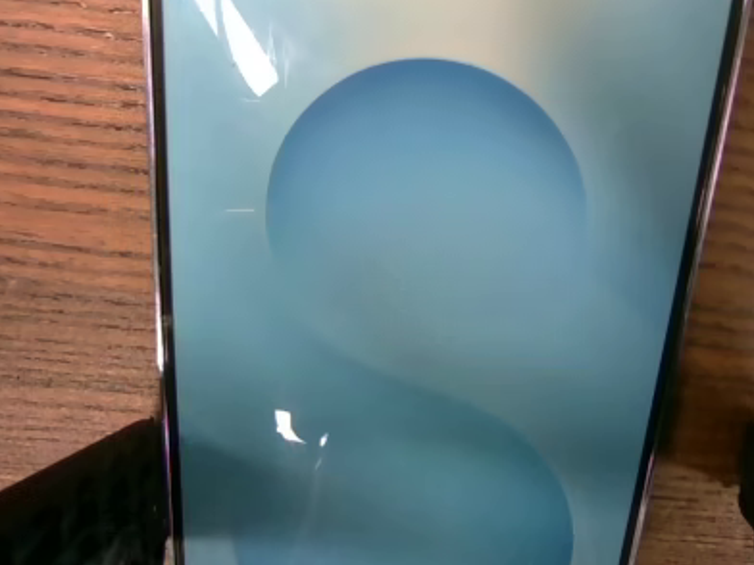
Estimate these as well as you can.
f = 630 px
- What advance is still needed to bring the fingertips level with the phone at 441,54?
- 1 centimetre
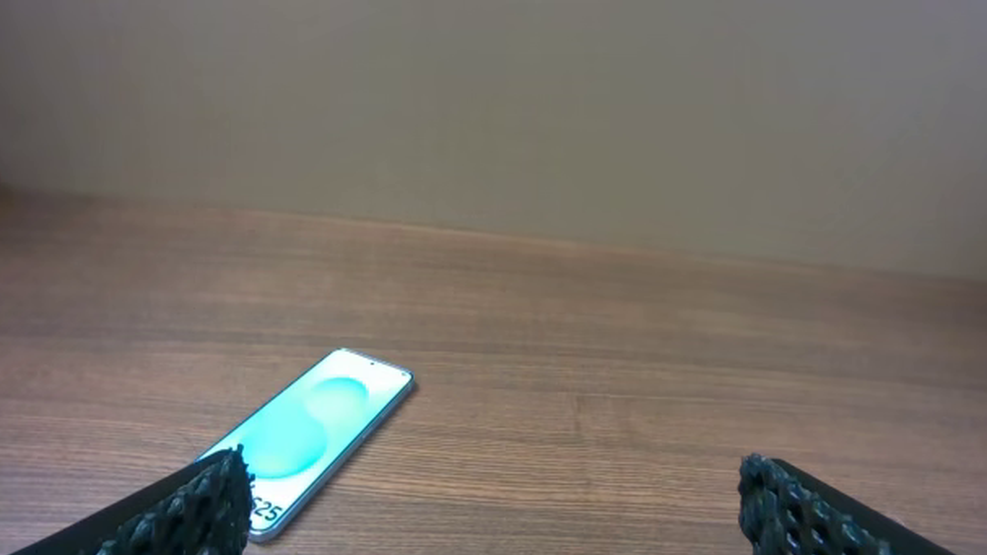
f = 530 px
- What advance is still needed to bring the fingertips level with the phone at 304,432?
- 18 centimetres
